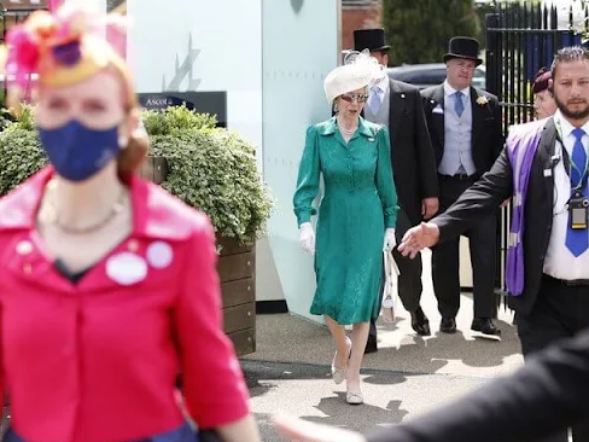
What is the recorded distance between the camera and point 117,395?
308cm

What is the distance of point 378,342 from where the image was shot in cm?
1041

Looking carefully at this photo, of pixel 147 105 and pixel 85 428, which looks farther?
pixel 147 105

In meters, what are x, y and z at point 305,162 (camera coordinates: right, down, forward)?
(0.06, -0.33, 8.61)

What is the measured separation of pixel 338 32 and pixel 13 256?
24.6ft

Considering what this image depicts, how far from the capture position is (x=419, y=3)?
3810 cm

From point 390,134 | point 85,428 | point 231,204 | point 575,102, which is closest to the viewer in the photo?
point 85,428

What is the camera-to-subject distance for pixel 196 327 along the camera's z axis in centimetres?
314

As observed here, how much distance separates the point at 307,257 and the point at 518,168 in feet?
15.7

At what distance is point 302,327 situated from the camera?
1078cm

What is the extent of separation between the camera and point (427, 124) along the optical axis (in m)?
10.8

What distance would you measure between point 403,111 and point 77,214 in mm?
7244

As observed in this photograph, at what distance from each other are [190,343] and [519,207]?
121 inches

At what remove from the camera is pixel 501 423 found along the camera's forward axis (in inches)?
95.2

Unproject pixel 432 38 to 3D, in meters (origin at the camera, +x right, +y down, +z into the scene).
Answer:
(3.42, -4.52, 37.97)

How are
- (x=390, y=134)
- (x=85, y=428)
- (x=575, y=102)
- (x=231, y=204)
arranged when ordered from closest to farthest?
1. (x=85, y=428)
2. (x=575, y=102)
3. (x=231, y=204)
4. (x=390, y=134)

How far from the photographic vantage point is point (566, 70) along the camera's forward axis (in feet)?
19.7

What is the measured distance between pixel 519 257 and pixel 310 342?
448cm

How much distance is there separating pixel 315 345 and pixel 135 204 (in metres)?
7.06

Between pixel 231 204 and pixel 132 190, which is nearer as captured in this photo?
pixel 132 190

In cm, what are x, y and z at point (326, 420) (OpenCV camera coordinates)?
(17, 106, 813)

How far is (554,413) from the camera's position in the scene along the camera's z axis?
7.98 ft

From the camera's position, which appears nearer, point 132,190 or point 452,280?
point 132,190
